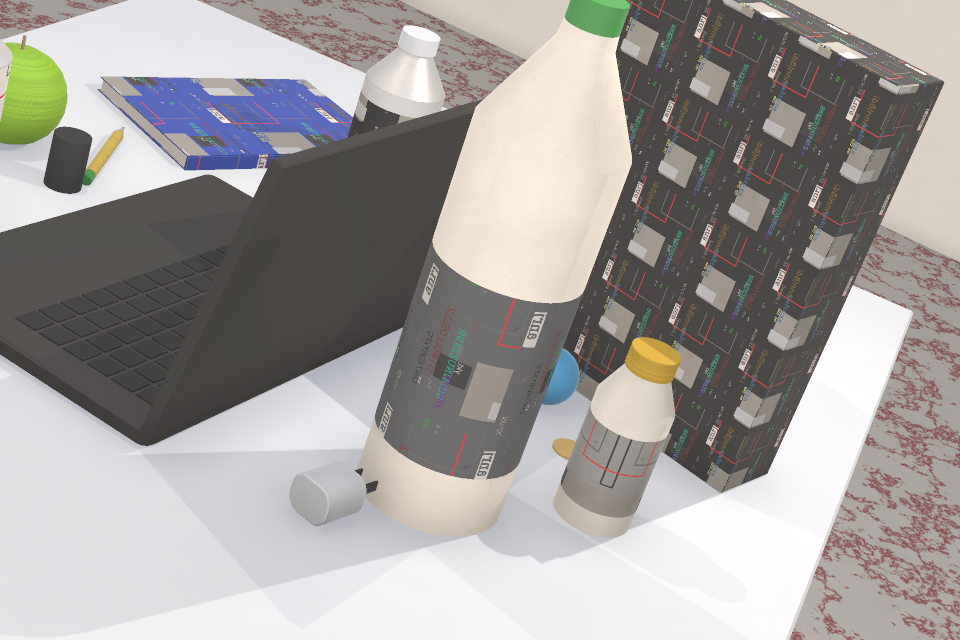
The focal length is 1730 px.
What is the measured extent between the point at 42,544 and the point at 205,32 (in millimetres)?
813

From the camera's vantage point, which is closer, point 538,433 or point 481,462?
point 481,462

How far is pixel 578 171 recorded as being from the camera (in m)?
0.880

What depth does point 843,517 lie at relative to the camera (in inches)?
118.93

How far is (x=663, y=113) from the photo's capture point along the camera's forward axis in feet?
3.622

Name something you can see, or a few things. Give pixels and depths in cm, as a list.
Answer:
- pen (103,156): 126.3 cm

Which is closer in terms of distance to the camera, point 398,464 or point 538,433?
point 398,464

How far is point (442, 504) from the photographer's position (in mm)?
969

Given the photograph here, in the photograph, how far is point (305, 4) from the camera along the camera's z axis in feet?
15.122

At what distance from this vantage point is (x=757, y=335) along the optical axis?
3.556 feet

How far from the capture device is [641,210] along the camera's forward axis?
1127 millimetres

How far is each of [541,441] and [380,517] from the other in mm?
167

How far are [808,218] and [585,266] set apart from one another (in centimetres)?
19.2

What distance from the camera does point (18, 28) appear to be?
3838 millimetres

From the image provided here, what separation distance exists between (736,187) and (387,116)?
335 mm

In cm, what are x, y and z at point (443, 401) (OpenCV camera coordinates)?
(-2.0, 4.4, 94.2)

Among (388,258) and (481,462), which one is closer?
(481,462)

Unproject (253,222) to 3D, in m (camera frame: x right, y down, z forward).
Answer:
(-0.116, -0.050, 0.884)
